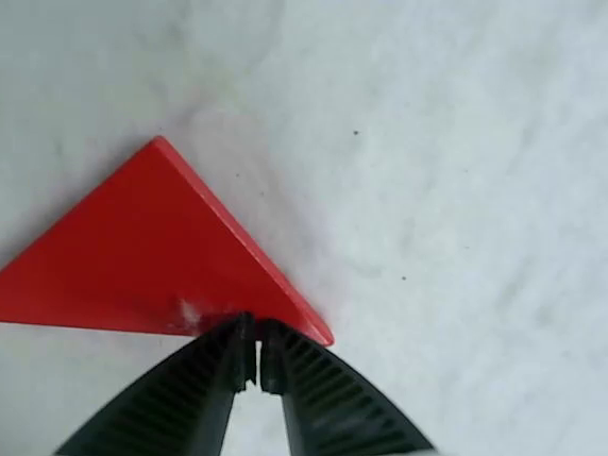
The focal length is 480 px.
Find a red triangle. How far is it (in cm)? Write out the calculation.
Position in the image: (141, 256)
Edges: (143, 331), (157, 137)
Apparent size = √((157 - 143)² + (331 - 137)²) = 195 px
True size ≈ 4.8 cm
Depth = focal length · true size / apparent size = 480 · 4.8 / 195 = 11.8 cm
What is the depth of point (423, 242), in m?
0.125
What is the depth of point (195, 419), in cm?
8.8
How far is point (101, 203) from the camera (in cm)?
11.0
